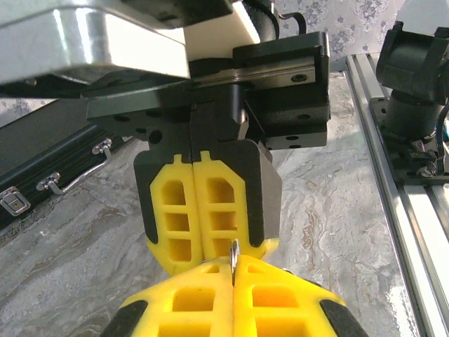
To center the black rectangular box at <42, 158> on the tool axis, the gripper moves 27.5 cm to the left and 8.5 cm down.
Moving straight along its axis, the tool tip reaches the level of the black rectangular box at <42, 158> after 29.3 cm.
